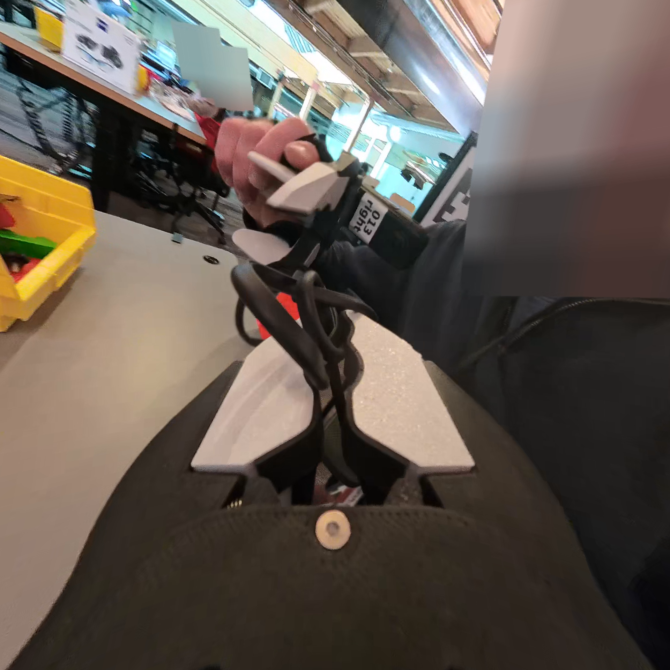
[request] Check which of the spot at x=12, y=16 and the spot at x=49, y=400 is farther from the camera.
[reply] The spot at x=12, y=16.
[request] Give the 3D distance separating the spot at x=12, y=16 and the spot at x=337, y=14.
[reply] Around 4619 millimeters.
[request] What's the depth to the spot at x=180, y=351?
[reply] Around 379 millimeters.
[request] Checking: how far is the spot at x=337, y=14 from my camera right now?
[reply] Around 4708 millimeters.
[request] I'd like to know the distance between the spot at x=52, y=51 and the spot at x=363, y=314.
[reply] Around 1994 millimeters.
